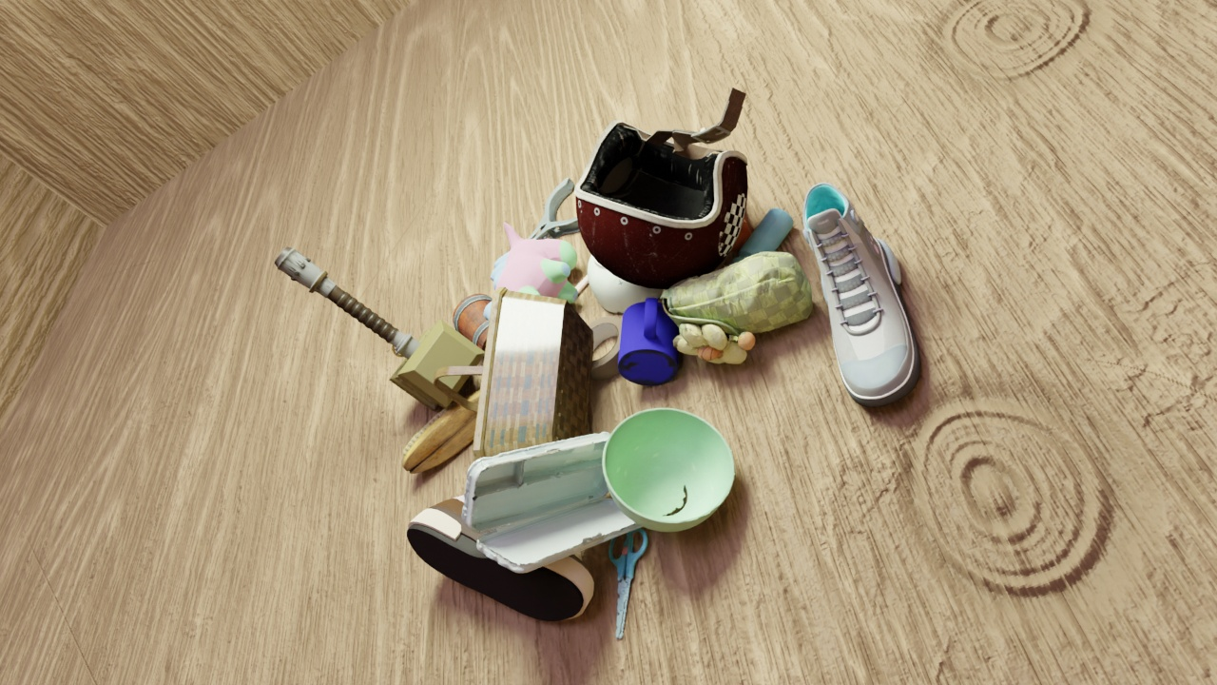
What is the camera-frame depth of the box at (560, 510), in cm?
100.7
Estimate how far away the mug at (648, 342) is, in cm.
115.8
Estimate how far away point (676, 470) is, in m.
0.966
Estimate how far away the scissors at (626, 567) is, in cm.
101.1
